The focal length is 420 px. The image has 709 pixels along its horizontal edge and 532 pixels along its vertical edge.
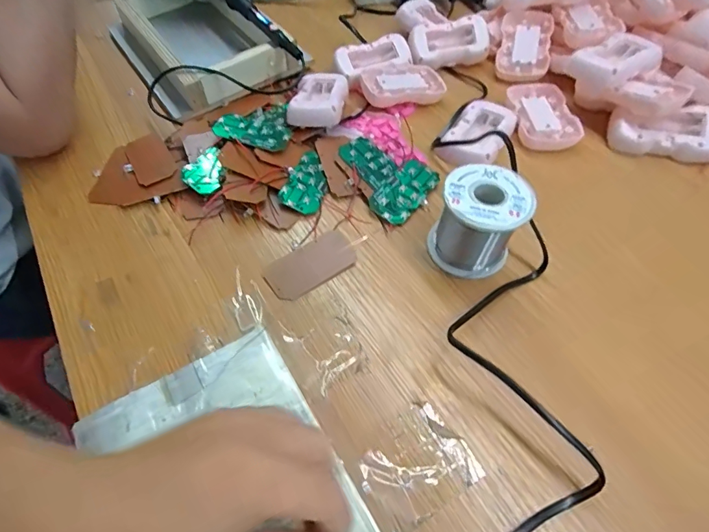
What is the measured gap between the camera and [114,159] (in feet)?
1.319

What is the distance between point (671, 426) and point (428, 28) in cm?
44.6

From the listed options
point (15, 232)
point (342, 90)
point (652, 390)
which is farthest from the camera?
point (15, 232)

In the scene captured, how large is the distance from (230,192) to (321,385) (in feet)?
0.611

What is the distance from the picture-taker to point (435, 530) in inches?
9.68

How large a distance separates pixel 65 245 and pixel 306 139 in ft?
0.811

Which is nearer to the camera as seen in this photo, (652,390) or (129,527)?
(129,527)

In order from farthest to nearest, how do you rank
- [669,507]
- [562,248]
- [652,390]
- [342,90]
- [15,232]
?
[15,232] > [342,90] > [562,248] > [652,390] > [669,507]

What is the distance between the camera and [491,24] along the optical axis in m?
0.529

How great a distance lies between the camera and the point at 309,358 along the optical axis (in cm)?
30.0

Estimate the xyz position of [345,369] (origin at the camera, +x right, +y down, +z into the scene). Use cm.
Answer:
(-0.8, 7.2, 29.6)

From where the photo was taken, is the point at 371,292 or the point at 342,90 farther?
the point at 342,90

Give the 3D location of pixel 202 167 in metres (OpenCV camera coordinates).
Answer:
(-0.145, -0.094, 0.387)

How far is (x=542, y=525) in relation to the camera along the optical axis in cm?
25.1

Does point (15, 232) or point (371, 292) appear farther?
point (15, 232)

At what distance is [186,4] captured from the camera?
55.9cm

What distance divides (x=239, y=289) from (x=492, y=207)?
198 millimetres

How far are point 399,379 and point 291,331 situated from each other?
84 millimetres

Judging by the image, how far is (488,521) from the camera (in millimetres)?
251

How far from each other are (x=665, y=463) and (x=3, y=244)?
27.07 inches

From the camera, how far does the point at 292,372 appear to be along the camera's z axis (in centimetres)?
29.2

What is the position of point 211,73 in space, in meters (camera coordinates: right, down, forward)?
(-0.154, -0.206, 0.438)

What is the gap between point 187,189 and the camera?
38.0 cm
